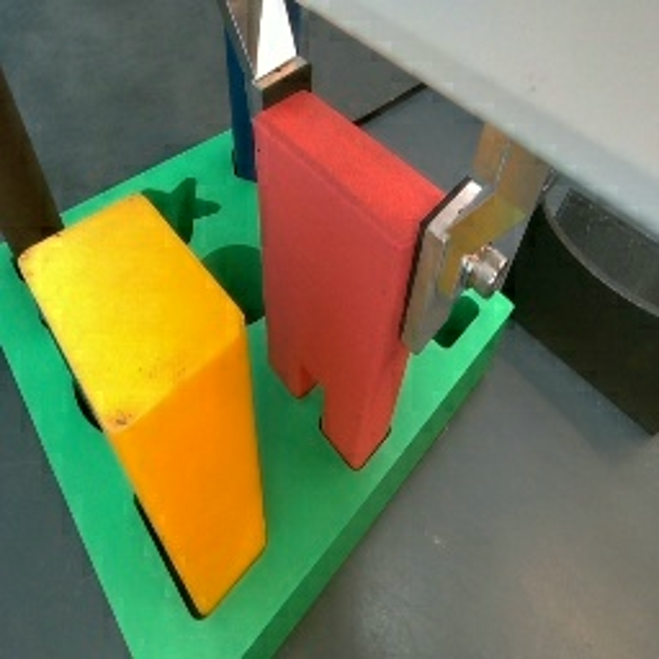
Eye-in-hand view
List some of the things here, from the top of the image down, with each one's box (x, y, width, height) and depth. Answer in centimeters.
- green foam board: [0, 134, 512, 525]; 17.2 cm
- yellow block: [21, 196, 244, 419]; 8.4 cm

